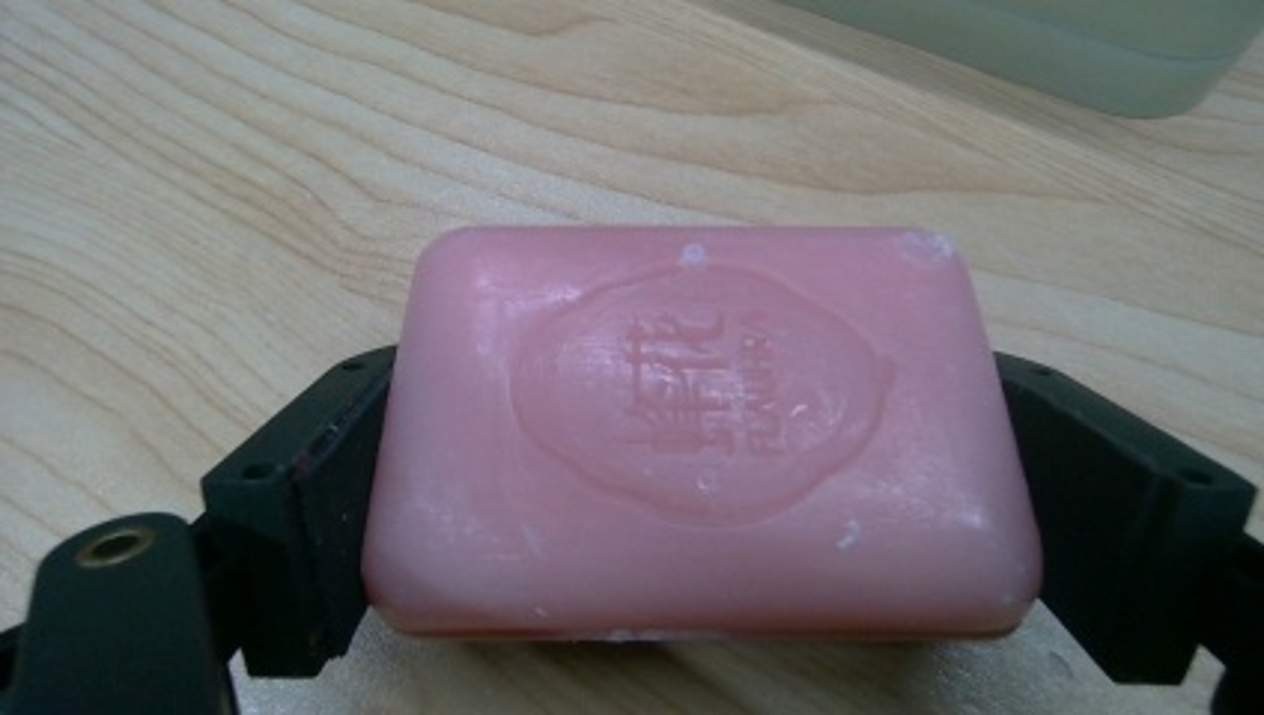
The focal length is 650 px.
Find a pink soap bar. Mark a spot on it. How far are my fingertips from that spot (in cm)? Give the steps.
Where the fingertips would meet: pixel (682, 394), depth ≈ 11.2 cm
Pink soap bar: pixel (699, 454), depth ≈ 6.7 cm
Forward = object depth - fingertip depth = 6.7 - 11.2 = -4.5 cm
Right of the fingertips ≈ -0.2 cm
Down from the fingertips ≈ 0.4 cm
Total distance = √(forward² + right² + down²) = √((-4.5)² + (-0.2)² + 0.4²) = 4.5 cm
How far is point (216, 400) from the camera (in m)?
0.107
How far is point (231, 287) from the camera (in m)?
0.116
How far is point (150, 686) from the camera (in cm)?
4.6
